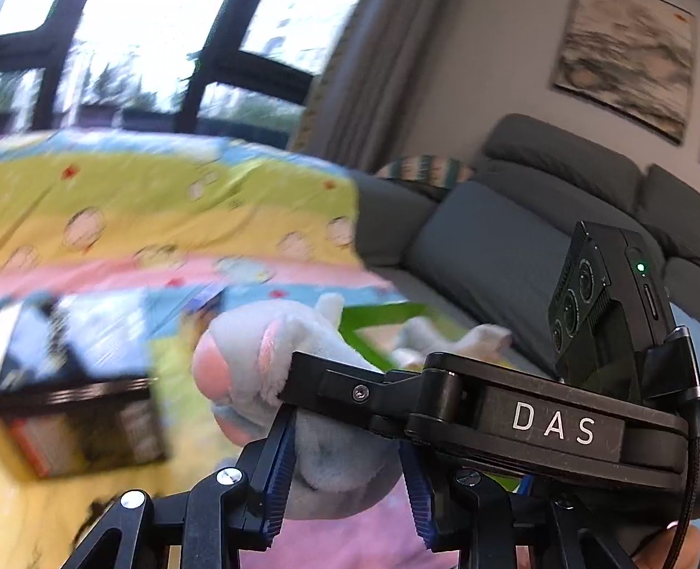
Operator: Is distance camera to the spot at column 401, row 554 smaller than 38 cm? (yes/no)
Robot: yes
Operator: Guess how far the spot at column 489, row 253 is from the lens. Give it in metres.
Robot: Estimated at 0.807 m.
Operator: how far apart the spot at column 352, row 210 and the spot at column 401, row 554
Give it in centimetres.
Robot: roughly 71.3 cm
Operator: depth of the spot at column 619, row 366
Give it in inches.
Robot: Estimated at 3.0 in.
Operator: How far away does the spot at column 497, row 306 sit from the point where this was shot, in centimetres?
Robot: I'd estimate 74.3 cm.
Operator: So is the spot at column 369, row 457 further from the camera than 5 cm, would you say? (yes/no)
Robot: yes
